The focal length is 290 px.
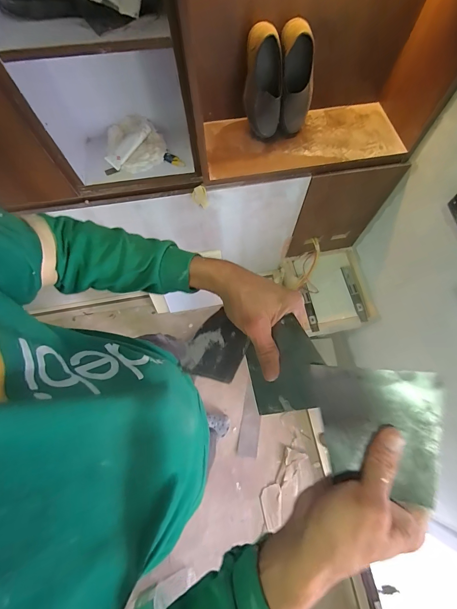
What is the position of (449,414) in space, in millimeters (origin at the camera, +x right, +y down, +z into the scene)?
(780, 377, 1025)

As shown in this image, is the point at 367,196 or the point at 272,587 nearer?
the point at 272,587

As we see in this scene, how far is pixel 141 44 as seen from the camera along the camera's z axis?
0.524m

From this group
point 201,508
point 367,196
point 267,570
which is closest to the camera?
point 267,570

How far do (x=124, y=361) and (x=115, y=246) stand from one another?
5.66 inches

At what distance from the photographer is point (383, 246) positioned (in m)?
1.235

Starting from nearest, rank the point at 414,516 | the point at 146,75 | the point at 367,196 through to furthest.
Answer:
1. the point at 414,516
2. the point at 146,75
3. the point at 367,196

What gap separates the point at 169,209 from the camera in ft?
2.998

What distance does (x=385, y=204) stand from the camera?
1081 millimetres

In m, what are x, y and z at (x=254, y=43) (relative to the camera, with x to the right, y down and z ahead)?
(0.069, -0.686, 0.682)

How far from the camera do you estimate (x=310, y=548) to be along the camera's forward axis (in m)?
0.230

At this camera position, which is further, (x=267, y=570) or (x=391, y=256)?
(x=391, y=256)

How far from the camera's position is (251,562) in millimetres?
275

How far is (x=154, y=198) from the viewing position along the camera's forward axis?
859 millimetres

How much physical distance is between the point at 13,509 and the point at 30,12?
0.842 metres

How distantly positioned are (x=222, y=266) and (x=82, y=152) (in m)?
0.944

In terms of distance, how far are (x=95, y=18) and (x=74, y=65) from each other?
0.313 feet

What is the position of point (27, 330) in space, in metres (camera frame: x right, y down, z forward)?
(-0.184, 0.020, 0.282)

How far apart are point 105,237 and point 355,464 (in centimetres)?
34.6

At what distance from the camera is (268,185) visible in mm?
894

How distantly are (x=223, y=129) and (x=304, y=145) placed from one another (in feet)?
0.931

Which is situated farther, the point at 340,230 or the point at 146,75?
the point at 340,230

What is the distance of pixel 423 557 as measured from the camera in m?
1.538
